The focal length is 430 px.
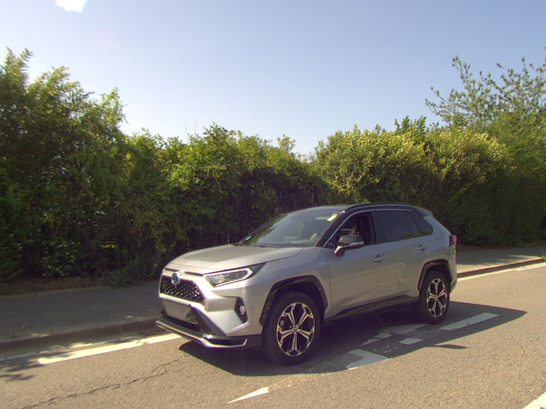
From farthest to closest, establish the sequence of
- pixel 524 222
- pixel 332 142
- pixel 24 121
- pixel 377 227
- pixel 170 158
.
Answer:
pixel 524 222 > pixel 332 142 > pixel 170 158 > pixel 24 121 > pixel 377 227

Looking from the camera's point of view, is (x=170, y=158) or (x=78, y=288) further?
(x=170, y=158)

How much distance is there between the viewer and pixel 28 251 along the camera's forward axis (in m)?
7.96

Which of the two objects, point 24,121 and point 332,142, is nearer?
point 24,121

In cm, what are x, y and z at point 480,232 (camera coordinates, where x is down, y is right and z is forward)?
(113, 852, 1785)

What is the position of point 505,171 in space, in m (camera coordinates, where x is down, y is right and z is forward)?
(-1.26, 9.12, 17.11)

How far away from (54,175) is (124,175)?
1.91 meters

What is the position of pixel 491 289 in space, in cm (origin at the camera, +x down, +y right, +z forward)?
(175, 467, 927)

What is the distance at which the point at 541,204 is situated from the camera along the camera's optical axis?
21510 millimetres

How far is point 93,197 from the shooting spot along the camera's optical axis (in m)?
8.41

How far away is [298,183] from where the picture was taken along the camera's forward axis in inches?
464

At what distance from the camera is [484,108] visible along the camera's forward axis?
81.6 feet

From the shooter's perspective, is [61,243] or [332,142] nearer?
[61,243]

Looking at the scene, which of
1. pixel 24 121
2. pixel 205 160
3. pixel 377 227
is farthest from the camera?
pixel 205 160

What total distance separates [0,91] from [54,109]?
104 cm

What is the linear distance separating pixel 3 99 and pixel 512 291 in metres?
11.5

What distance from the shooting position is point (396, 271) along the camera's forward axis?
18.1 feet

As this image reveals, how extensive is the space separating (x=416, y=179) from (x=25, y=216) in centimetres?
1158

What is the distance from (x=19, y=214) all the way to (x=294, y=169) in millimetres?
6660

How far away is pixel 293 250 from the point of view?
16.3ft

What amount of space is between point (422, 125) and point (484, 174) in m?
2.92

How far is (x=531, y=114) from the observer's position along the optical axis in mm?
23472

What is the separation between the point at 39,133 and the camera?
754 cm
